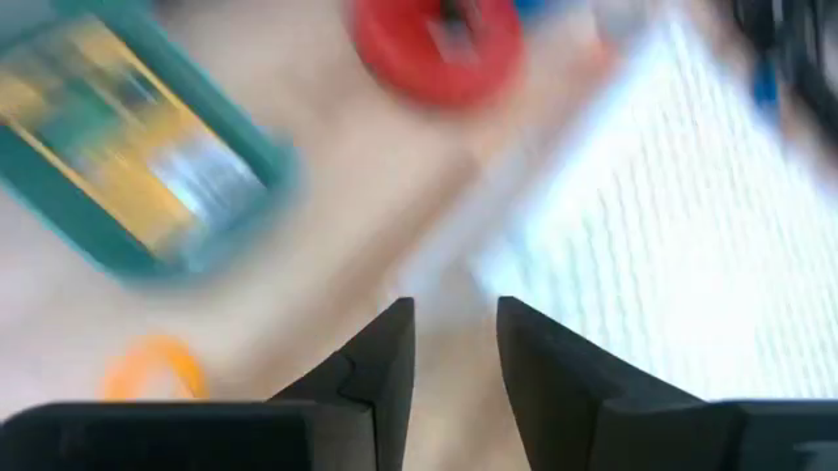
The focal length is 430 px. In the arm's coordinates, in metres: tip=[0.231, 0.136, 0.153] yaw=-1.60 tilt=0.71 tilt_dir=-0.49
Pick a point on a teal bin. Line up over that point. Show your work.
Teal bin: pixel (36, 182)
Going straight down, the gripper lands at: (341, 339)
Gap right in the image ≈ -0.148 m
Gap up in the image ≈ 0.063 m
Image right, in the arm's axes = (cos(yaw), sin(yaw)) = (cos(-1.60), sin(-1.60)) = (-0.029, -1.000)
Image up, in the arm's axes = (-sin(yaw), cos(yaw)) = (1.000, -0.029)
Move = gap right × image right + gap up × image up = -0.148 × (-0.029, -1.000) + 0.063 × (1.000, -0.029) = (0.067, 0.146) m
New position = tip + move = (0.231, 0.136) + (0.067, 0.146) = (0.298, 0.282) m
Distance to move = √(0.067² + 0.146²) = 0.161 m
Lined up to begin with (within 0.02 m)? 0.161 ≥ 0.02, so no
